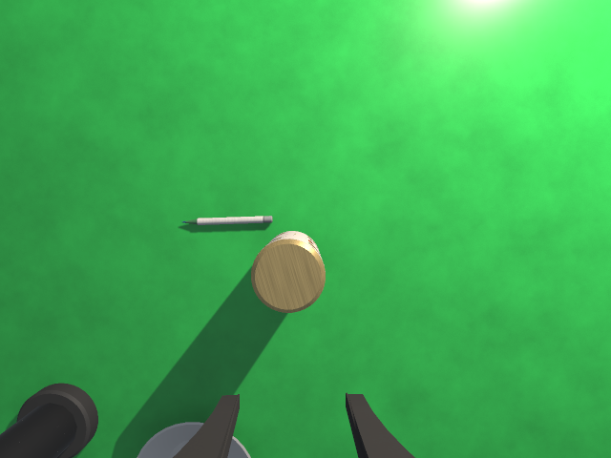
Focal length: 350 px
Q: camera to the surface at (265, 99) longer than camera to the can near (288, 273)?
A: yes
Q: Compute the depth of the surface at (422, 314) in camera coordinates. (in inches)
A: about 17.1 inches
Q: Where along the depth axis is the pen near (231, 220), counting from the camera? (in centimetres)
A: about 41.9 centimetres
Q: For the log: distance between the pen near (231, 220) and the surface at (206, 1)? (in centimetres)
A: about 25.9 centimetres
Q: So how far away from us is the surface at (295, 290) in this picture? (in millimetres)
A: about 310 millimetres
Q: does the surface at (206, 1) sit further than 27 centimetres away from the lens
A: yes
